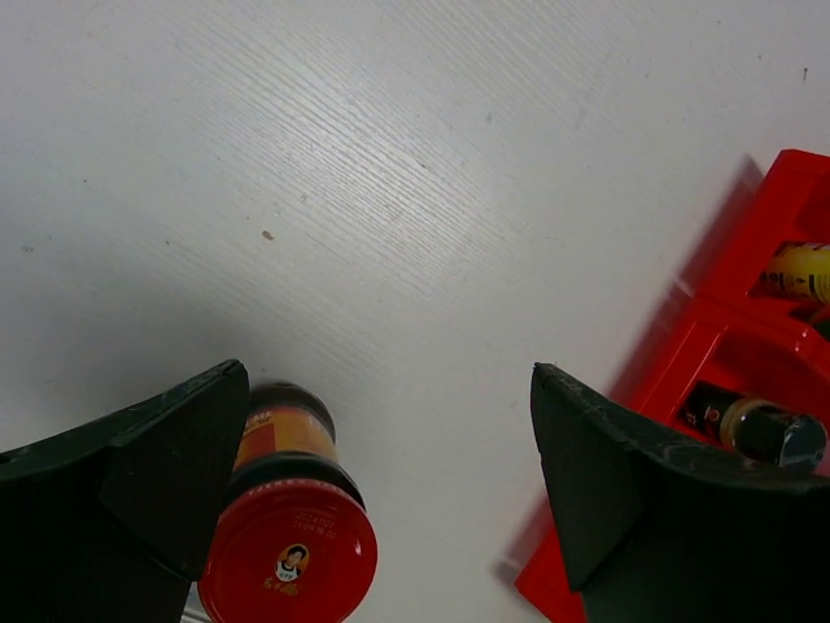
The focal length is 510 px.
fingertip plane to the red tray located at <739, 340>: 124 mm.
the red tray side relative to gripper (left/right): Right.
the lid located at <292, 558> left/right of gripper: Left.
